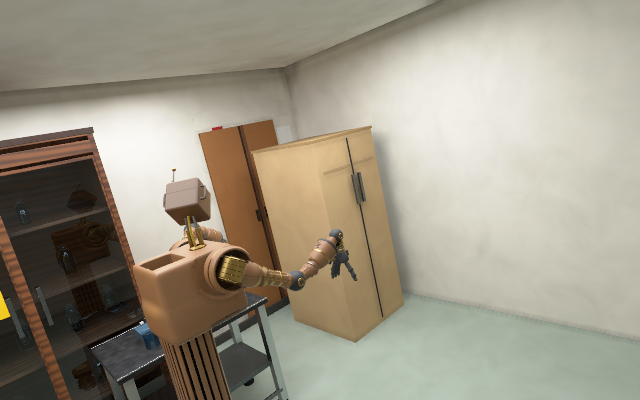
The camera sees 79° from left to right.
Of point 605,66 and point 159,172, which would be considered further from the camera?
point 159,172

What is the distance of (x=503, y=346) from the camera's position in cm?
299.7

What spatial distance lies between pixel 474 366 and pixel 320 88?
9.894 feet

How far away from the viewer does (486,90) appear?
2999 millimetres

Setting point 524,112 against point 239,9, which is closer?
point 239,9

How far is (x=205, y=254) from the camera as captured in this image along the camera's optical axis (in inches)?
66.59

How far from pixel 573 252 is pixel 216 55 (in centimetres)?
316.9

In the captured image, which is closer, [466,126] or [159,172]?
[466,126]

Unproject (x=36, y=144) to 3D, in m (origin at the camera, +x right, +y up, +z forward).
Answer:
(-1.760, 0.345, 2.429)

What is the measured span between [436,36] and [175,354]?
2926mm

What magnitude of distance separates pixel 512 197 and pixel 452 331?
1228 millimetres

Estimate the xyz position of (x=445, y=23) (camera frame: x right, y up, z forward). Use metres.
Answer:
(0.987, 1.388, 3.077)

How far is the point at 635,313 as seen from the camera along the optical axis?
2709 millimetres

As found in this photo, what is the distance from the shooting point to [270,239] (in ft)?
14.470

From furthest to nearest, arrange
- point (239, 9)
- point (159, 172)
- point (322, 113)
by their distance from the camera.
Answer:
point (322, 113)
point (159, 172)
point (239, 9)

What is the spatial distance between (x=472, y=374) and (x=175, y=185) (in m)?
2.389

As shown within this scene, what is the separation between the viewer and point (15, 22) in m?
1.743

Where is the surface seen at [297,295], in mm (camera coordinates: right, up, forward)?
(-227, -963, 3947)

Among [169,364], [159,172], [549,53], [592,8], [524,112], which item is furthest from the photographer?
[159,172]

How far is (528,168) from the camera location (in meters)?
2.942

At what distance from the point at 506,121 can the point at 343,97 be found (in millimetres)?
1666

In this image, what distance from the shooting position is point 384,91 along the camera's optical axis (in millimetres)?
3669

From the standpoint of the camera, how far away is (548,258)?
119.13 inches
